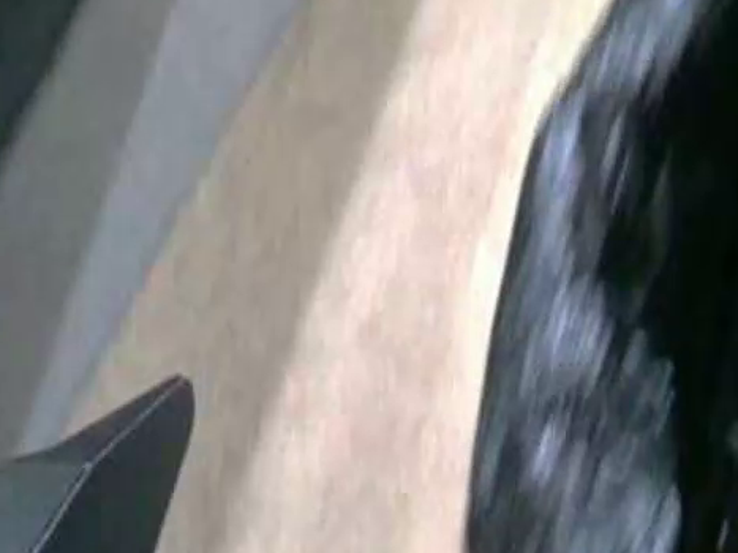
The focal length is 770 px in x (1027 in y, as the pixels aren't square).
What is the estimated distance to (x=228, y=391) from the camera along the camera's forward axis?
48.1 cm

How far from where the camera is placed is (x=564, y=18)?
54.1 cm

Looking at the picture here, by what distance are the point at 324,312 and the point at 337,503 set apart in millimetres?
98

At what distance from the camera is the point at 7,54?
0.327m

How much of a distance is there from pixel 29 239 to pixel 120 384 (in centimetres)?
9.1

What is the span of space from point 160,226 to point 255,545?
0.187 m

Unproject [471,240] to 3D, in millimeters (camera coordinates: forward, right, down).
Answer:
(481, 64, -16)

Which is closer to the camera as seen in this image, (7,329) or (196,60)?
(7,329)

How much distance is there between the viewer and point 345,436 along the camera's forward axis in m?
0.446

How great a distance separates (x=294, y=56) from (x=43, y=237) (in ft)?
0.712

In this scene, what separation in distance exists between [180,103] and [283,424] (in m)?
0.178

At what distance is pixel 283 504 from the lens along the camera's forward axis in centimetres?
43.8

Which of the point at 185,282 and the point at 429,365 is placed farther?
the point at 185,282

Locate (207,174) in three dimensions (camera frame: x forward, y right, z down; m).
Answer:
(0.566, -0.111, -0.052)

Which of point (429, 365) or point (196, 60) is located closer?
point (429, 365)

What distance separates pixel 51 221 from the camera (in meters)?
0.460

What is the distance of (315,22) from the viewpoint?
608 millimetres

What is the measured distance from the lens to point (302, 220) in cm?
52.5

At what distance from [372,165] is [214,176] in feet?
0.377

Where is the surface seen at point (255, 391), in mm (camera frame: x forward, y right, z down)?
(476, -68, 53)

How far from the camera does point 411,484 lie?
1.382 feet
